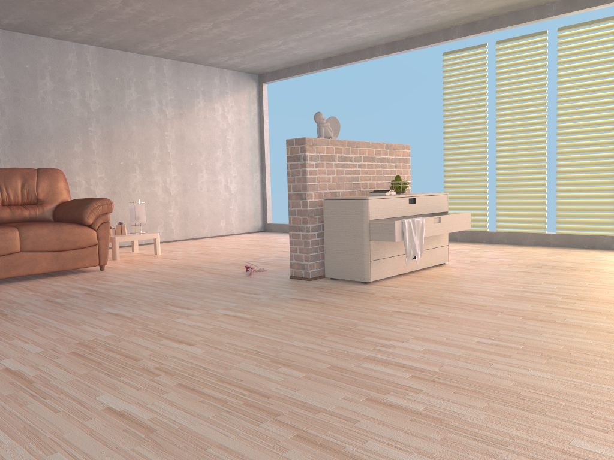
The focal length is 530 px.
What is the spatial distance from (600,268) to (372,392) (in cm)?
313

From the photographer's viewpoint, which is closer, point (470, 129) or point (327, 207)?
point (327, 207)

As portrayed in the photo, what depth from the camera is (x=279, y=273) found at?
4.33 meters

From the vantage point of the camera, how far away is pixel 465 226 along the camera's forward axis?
14.1ft

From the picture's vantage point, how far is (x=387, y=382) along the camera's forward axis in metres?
1.87

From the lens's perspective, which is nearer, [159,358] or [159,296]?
[159,358]

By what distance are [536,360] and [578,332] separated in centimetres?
49

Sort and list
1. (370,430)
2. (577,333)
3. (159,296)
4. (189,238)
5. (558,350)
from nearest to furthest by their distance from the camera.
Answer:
(370,430), (558,350), (577,333), (159,296), (189,238)

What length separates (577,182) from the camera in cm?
535

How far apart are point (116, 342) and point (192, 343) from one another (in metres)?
0.37

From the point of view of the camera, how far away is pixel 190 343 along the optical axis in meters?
2.42

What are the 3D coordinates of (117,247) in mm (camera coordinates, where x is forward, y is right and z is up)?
(5518, -1963, -177)

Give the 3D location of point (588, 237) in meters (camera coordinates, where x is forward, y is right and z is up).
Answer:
(5.28, 2.80, -0.07)

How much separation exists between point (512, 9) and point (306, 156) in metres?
3.21

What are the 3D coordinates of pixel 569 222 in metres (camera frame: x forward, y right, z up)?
(5.41, 2.68, 0.08)

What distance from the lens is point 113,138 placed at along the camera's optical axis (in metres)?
6.63

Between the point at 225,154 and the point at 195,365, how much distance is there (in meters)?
6.09

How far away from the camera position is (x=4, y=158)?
5733mm

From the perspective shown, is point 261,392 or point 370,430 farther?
point 261,392

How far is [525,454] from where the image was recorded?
4.43 ft

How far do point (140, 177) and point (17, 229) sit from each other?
2.73m

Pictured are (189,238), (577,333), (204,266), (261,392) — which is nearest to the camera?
(261,392)

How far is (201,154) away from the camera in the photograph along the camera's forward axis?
760 centimetres
